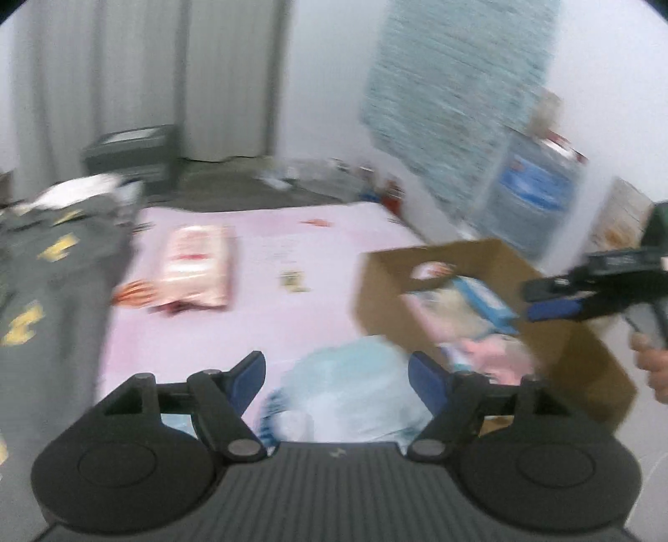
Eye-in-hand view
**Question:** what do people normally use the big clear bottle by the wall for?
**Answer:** it's normally used for storing drinking water.

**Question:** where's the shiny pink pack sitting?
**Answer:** it's on the pale pink sheet, to the left of the open box.

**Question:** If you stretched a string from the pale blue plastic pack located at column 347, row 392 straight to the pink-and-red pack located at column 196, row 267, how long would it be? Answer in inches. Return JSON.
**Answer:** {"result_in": 12.0}

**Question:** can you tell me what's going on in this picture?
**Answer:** a black gripper is held over a pale pink sheet with some plastic packs on it and an open cardboard box beside them, in a room with grey curtains.

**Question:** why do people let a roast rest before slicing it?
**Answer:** resting helps the meat hold on to its juices when it's cut.

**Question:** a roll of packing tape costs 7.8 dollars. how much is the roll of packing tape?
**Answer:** 7.8 dollars

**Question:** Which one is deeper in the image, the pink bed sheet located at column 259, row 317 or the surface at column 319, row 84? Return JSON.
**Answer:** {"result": "surface at column 319, row 84"}

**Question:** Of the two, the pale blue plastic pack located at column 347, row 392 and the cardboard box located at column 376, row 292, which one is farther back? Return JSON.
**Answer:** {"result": "cardboard box"}

